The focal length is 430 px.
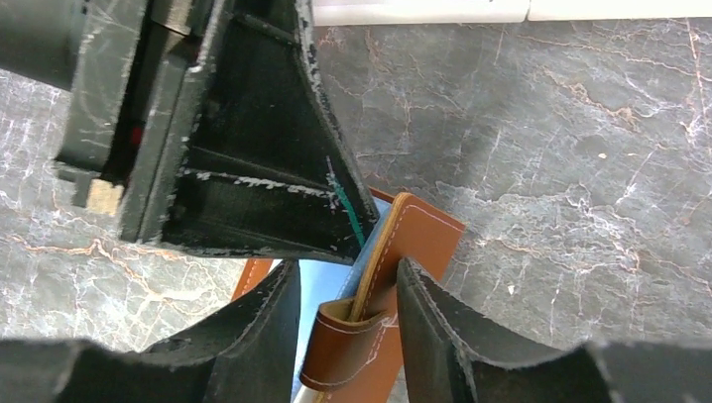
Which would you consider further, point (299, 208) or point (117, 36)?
point (299, 208)

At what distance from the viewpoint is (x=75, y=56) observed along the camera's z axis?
4.09 inches

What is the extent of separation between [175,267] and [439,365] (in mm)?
194

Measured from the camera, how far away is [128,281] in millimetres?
236

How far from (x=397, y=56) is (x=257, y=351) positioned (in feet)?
0.606

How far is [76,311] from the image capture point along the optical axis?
239mm

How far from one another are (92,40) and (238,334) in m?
0.070

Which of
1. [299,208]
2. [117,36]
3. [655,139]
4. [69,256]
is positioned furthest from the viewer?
[69,256]

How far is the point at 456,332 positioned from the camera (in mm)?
82

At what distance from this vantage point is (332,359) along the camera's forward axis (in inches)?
5.30

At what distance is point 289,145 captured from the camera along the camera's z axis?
12.2cm

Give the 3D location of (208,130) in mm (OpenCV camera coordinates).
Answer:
(-39, -19, 114)

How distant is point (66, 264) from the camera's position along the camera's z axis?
0.245 metres

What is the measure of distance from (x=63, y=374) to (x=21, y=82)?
1.044 ft

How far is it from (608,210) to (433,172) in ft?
0.266

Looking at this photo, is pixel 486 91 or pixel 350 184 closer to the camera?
pixel 350 184

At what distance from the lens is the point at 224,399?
0.196 feet

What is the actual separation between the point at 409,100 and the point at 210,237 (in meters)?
0.136

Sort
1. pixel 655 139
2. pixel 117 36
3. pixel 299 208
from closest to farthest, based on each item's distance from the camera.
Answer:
pixel 117 36, pixel 299 208, pixel 655 139

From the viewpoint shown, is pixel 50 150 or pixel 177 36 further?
pixel 50 150

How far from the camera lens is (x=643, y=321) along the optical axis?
0.611 feet

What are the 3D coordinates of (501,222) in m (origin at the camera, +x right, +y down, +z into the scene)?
(0.069, 0.010, 0.204)

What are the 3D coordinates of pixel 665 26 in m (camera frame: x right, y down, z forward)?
(0.146, -0.082, 0.203)
